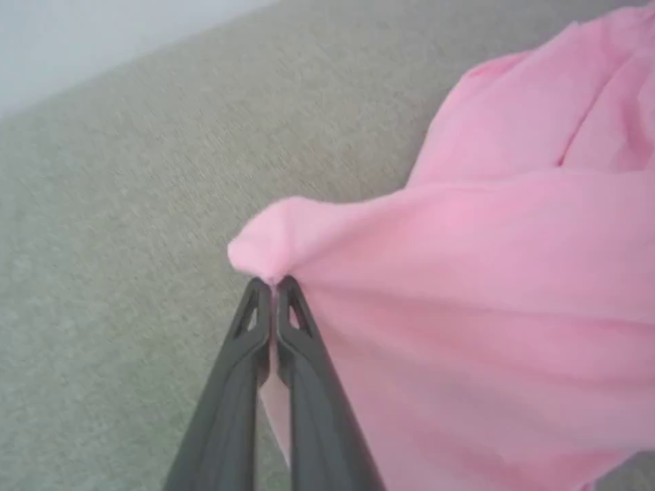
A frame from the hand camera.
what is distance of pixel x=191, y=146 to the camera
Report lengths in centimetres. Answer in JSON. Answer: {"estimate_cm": 19.5}
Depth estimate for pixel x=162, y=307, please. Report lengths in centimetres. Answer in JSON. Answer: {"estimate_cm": 14.5}
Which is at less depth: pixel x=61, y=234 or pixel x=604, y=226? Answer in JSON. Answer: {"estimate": "pixel x=604, y=226"}
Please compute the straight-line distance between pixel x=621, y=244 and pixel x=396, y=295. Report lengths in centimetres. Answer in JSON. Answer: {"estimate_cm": 9.1}
